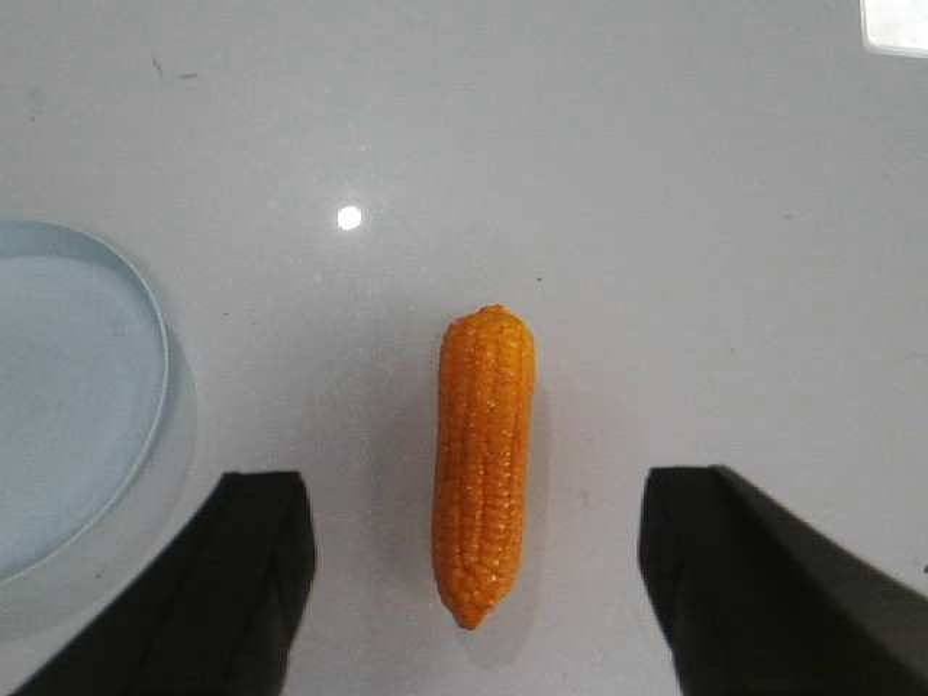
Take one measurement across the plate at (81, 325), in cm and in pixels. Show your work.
Real size ≈ 15.0 cm
Opposite edges: (84, 234), (84, 531)
Size in the image = 531 - 234 = 297 px
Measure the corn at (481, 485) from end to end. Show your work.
Real size ≈ 13.7 cm
Opposite edges: (474, 627), (490, 305)
Size in the image = √((490 - 474)² + (627 - 305)²) = 322 px
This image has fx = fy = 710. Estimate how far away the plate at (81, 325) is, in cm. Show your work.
Distance = focal length × real size / size in the image = 710 × 15.0 / 297 = 35.9 cm
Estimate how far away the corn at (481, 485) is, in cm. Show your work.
Distance = focal length × real size / size in the image = 710 × 13.7 / 322 = 30.2 cm
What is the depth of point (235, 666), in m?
0.076
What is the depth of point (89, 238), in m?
0.369
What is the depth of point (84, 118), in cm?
41.5
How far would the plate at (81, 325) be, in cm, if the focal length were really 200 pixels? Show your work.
Distance = focal length × real size / size in the image = 200 × 15.0 / 297 = 10.1 cm
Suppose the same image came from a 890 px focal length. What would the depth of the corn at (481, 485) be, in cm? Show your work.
Distance = focal length × real size / size in the image = 890 × 13.7 / 322 = 37.9 cm
